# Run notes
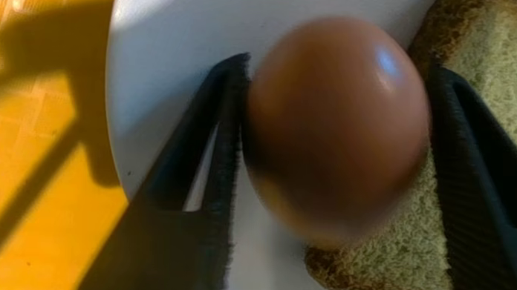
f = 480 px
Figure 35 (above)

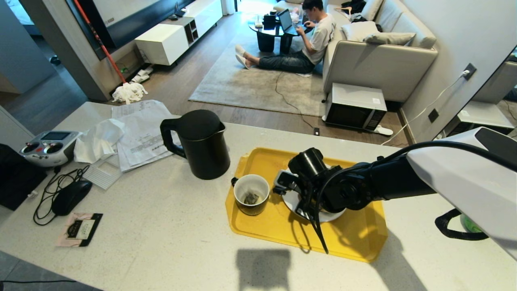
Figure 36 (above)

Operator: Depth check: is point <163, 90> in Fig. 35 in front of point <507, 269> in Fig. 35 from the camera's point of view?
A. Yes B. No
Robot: B
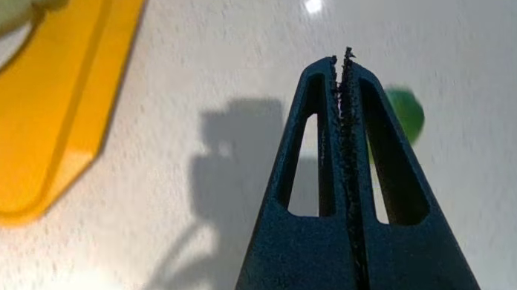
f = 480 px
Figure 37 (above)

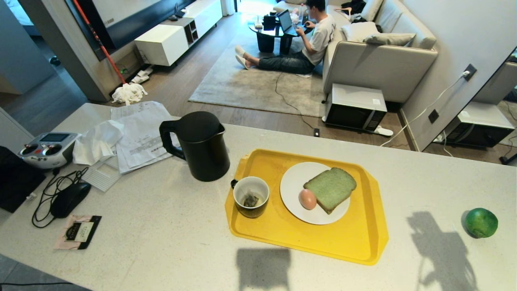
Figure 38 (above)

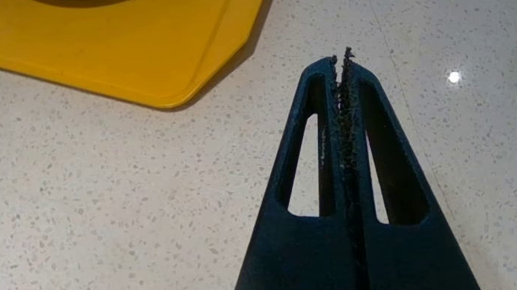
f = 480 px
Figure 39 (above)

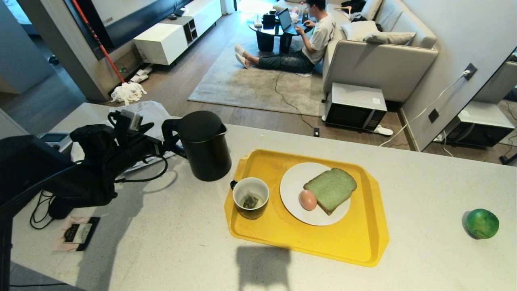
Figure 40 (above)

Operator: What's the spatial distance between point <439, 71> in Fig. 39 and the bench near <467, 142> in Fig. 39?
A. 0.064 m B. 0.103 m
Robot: A
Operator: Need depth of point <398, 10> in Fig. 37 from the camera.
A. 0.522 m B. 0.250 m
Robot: A
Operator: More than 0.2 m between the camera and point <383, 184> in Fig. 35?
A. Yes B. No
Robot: B
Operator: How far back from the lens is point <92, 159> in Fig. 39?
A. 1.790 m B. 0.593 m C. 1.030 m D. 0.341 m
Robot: D
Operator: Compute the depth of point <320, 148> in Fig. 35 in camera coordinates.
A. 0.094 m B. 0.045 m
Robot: A
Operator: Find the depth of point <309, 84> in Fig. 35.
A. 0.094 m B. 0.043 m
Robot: A
